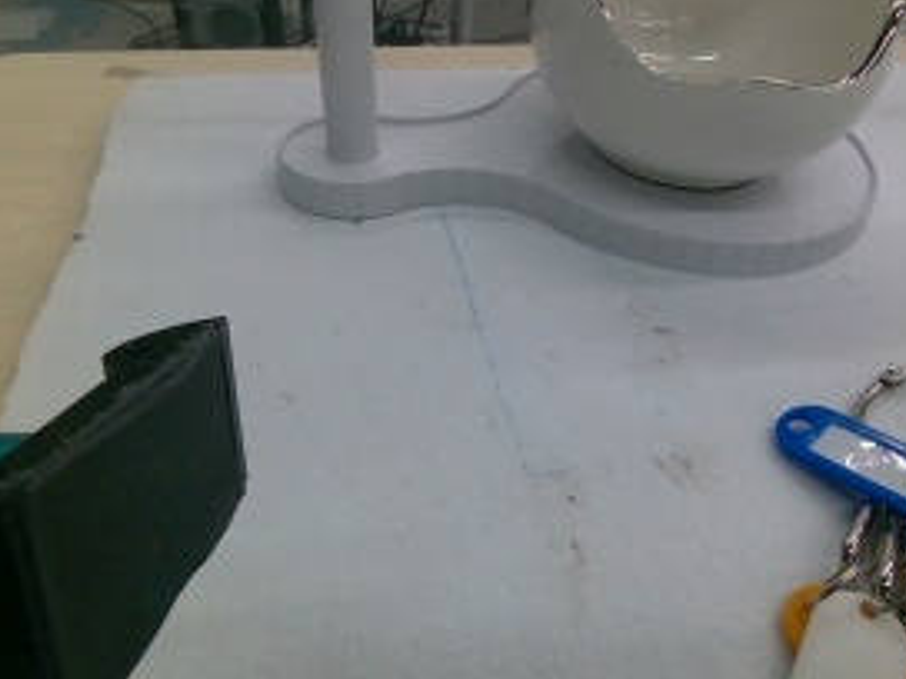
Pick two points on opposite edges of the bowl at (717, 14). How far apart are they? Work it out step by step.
True size ≈ 12.1 cm
Opposite edges: (534, 49), (891, 49)
Apparent size = 891 - 534 = 357 px
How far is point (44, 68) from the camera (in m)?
0.391
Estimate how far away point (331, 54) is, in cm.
25.5
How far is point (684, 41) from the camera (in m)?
0.318
